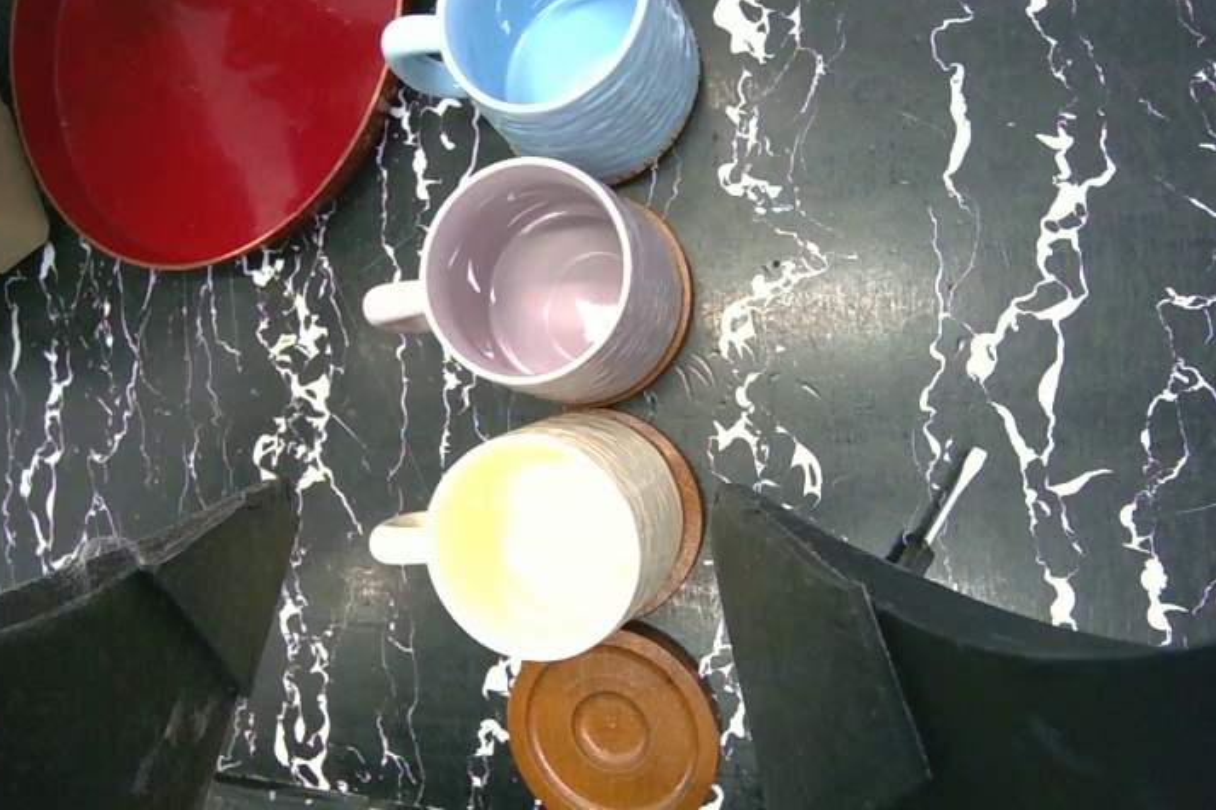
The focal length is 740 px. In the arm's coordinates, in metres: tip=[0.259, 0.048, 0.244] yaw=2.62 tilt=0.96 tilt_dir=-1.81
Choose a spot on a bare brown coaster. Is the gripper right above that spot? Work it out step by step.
Bare brown coaster: at (610, 729)
Spot straight below the gripper: (687, 455)
Gap right in the image ≈ -0.042 m
Gap up in the image ≈ -0.140 m
Image right, in the arm's axes = (cos(yaw), sin(yaw)) = (cos(2.62), sin(2.62)) = (-0.867, 0.498)
Image up, in the arm's axes = (-sin(yaw), cos(yaw)) = (-0.498, -0.867)
Move = gap right · image right + gap up · image up = -0.042 · (-0.867, 0.498) + (-0.140) · (-0.498, -0.867) = (0.106, 0.100) m
Target = tip + move = (0.259, 0.048) + (0.106, 0.100) = (0.365, 0.148) m
Length of the move = √(0.106² + 0.100²) = 0.146 m
Lined up (within 0.02 m)? 0.146 ≥ 0.02, so no
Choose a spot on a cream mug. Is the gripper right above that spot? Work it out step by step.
Cream mug: at (545, 538)
Spot straight below the gripper: (687, 455)
Gap right in the image ≈ -0.052 m
Gap up in the image ≈ -0.034 m
Image right, in the arm's axes = (cos(yaw), sin(yaw)) = (cos(2.62), sin(2.62)) = (-0.867, 0.498)
Image up, in the arm's axes = (-sin(yaw), cos(yaw)) = (-0.498, -0.867)
Move = gap right · image right + gap up · image up = -0.052 · (-0.867, 0.498) + (-0.034) · (-0.498, -0.867) = (0.062, 0.004) m
Target = tip + move = (0.259, 0.048) + (0.062, 0.004) = (0.321, 0.052) m
Length of the move = √(0.062² + 0.004²) = 0.062 m
Lined up (within 0.02 m)? 0.062 ≥ 0.02, so no
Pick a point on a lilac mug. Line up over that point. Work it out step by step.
Lilac mug: at (528, 274)
Spot straight below the gripper: (687, 455)
Gap right in the image ≈ -0.072 m
Gap up in the image ≈ 0.090 m
Image right, in the arm's axes = (cos(yaw), sin(yaw)) = (cos(2.62), sin(2.62)) = (-0.867, 0.498)
Image up, in the arm's axes = (-sin(yaw), cos(yaw)) = (-0.498, -0.867)
Move = gap right · image right + gap up · image up = -0.072 · (-0.867, 0.498) + 0.090 · (-0.498, -0.867) = (0.018, -0.114) m
Target = tip + move = (0.259, 0.048) + (0.018, -0.114) = (0.277, -0.066) m
Length of the move = √(0.018² + (-0.114)²) = 0.115 m
Lined up already (within 0.02 m)? 0.115 ≥ 0.02, so no
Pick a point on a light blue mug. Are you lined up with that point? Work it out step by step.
Light blue mug: at (562, 53)
Spot straight below the gripper: (687, 455)
Gap right in the image ≈ -0.053 m
Gap up in the image ≈ 0.196 m
Image right, in the arm's axes = (cos(yaw), sin(yaw)) = (cos(2.62), sin(2.62)) = (-0.867, 0.498)
Image up, in the arm's axes = (-sin(yaw), cos(yaw)) = (-0.498, -0.867)
Move = gap right · image right + gap up · image up = -0.053 · (-0.867, 0.498) + 0.196 · (-0.498, -0.867) = (-0.052, -0.196) m
Target = tip + move = (0.259, 0.048) + (-0.052, -0.196) = (0.207, -0.148) m
Length of the move = √((-0.052)² + (-0.196)²) = 0.203 m
Lined up (within 0.02 m)? 0.203 ≥ 0.02, so no
